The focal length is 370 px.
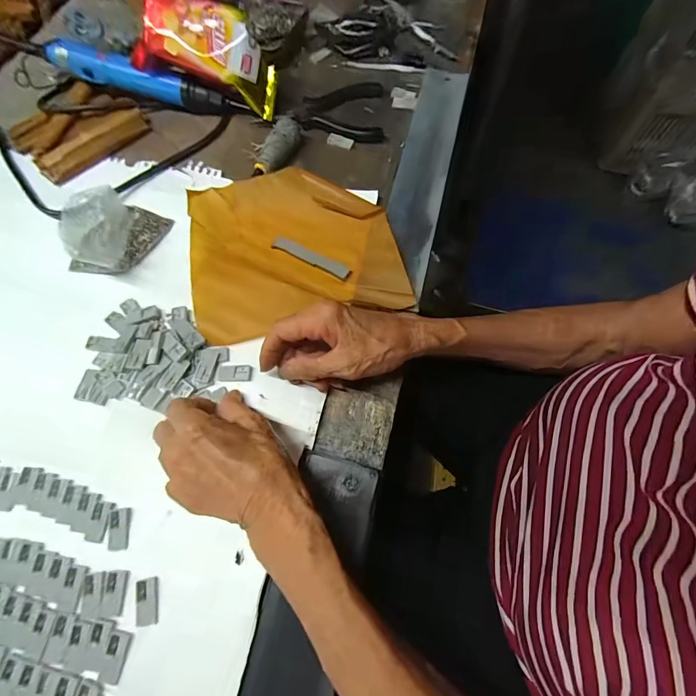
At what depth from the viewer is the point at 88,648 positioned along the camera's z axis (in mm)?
242

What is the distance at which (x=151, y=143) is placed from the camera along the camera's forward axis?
444 millimetres

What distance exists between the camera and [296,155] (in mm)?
431

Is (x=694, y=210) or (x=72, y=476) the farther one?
(x=694, y=210)

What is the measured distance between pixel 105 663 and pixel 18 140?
55.6 cm

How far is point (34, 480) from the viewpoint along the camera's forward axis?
288mm

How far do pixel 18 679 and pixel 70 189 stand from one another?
443mm

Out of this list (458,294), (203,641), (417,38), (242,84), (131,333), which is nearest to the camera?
(203,641)

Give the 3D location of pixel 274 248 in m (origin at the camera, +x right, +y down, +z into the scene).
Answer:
(-0.073, -0.100, 0.367)

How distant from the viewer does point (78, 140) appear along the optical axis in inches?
16.82

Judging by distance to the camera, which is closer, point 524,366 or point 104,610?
point 104,610

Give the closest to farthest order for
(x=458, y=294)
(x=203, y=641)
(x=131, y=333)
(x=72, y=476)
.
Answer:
1. (x=203, y=641)
2. (x=72, y=476)
3. (x=131, y=333)
4. (x=458, y=294)

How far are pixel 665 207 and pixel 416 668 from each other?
147.4 cm

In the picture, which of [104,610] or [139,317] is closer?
[104,610]

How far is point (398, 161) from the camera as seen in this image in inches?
16.16

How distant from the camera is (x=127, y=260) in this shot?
0.36 metres

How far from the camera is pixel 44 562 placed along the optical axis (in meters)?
0.27

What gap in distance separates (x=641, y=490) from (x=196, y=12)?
570 millimetres

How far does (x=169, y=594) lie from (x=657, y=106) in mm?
1623

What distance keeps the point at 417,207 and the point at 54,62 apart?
1.561ft

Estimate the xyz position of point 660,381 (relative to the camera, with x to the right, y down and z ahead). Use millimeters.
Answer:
(203, 22, 239)

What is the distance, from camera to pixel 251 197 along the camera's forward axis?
38.2 centimetres

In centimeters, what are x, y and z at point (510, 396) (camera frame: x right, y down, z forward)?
(16.0, 4.7, 36.1)
